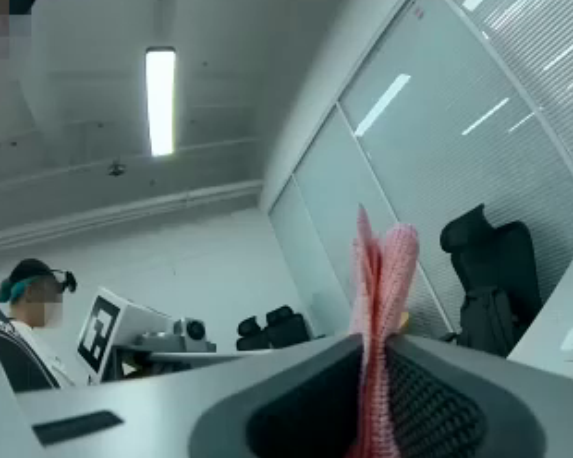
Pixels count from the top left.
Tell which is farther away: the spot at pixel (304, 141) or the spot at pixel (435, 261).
The spot at pixel (304, 141)
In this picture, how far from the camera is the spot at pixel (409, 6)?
Roughly 1.23 meters
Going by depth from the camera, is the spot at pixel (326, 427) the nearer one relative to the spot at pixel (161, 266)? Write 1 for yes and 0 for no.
1
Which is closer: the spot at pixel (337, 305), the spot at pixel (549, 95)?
The spot at pixel (549, 95)
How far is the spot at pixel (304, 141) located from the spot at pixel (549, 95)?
Roughly 2.08 meters
